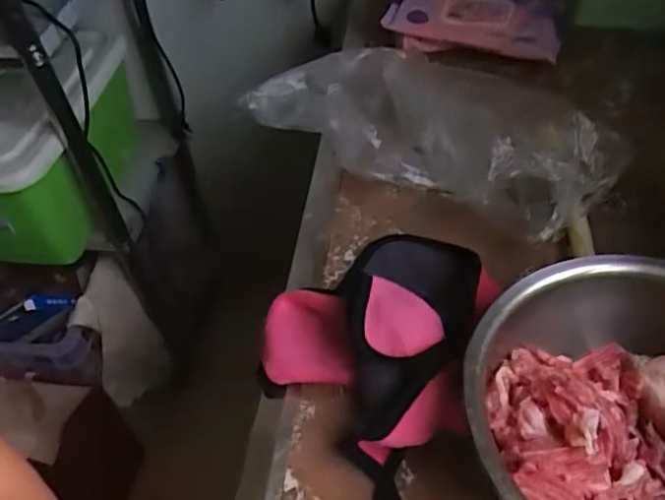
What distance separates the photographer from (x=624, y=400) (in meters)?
0.425

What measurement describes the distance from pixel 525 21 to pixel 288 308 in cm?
50.8

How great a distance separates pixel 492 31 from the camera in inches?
30.48

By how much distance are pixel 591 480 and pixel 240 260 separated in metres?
1.110

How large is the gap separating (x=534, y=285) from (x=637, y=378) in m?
0.091

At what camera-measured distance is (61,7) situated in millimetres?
895

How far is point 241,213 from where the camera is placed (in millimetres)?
1324

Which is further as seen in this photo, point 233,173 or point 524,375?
point 233,173

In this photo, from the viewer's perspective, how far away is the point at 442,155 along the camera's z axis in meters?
0.605

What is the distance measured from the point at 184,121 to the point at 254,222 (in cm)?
26.5

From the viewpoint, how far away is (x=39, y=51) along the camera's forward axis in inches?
30.18

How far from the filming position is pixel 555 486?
0.363 meters

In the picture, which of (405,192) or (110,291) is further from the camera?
(110,291)

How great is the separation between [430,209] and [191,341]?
1060 millimetres

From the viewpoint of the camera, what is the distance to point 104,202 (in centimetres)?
99.5

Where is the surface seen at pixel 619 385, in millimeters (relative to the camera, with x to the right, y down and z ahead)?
(196, 93, 425)

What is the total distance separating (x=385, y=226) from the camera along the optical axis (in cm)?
58.4

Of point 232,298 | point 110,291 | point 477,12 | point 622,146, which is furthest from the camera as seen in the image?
point 232,298

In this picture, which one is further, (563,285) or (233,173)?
(233,173)

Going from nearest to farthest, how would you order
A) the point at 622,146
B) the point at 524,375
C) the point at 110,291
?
the point at 524,375, the point at 622,146, the point at 110,291

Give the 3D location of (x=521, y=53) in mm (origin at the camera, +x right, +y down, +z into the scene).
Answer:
(228, -237, 748)

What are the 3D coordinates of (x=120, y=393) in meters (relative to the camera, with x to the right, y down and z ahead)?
(-0.428, 0.289, 1.254)

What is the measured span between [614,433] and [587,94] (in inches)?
17.27
